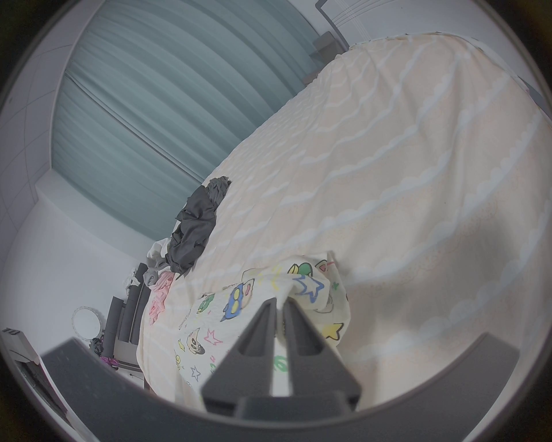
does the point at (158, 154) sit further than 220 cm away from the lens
no
